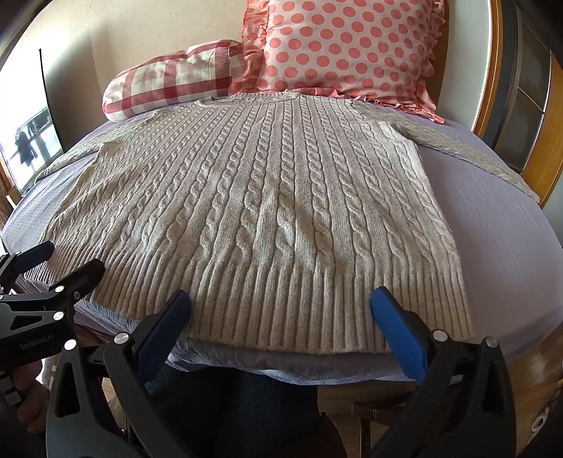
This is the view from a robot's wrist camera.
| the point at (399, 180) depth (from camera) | 19.1 cm |
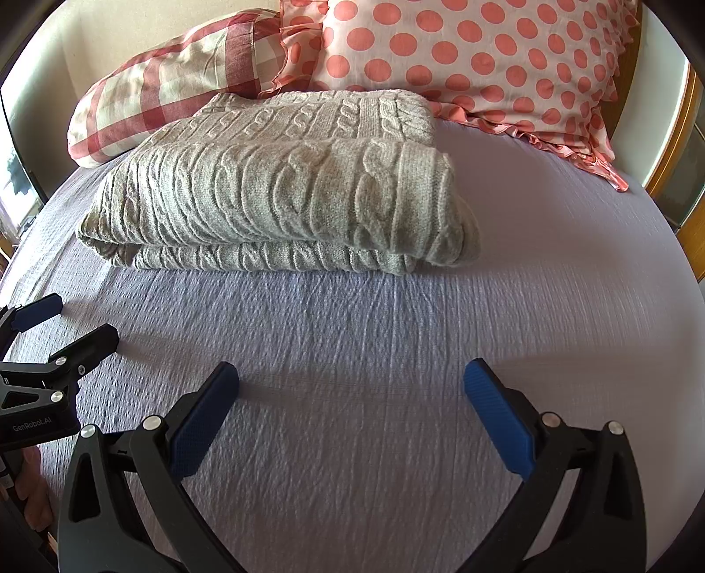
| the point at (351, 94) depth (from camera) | 17.9 cm |
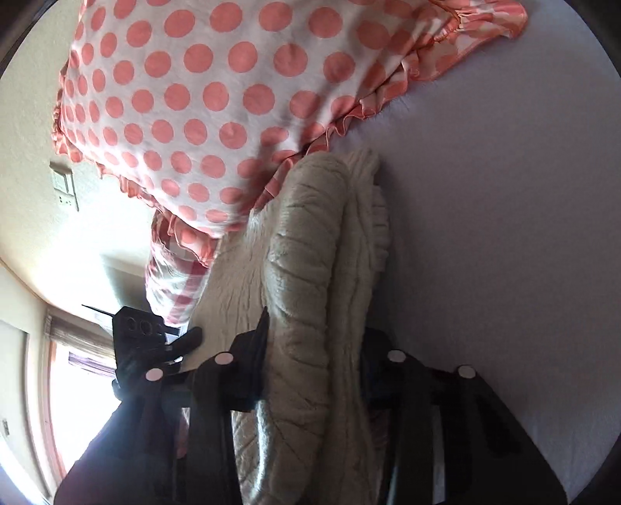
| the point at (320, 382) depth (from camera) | 7.6 cm |
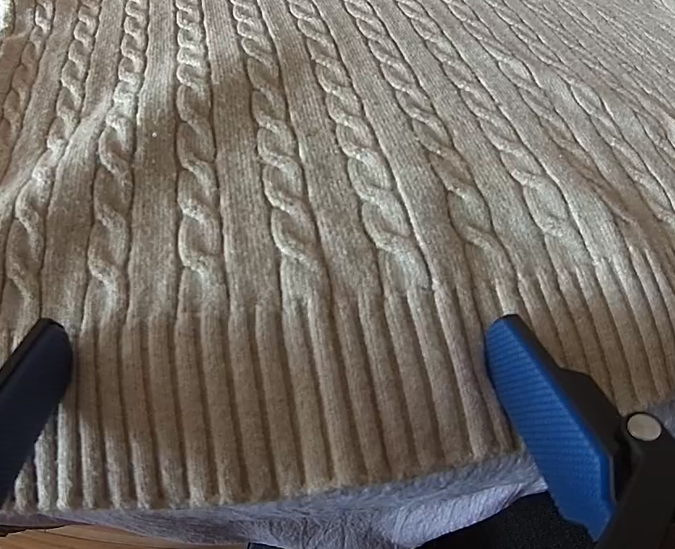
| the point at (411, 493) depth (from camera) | 10.7 cm |
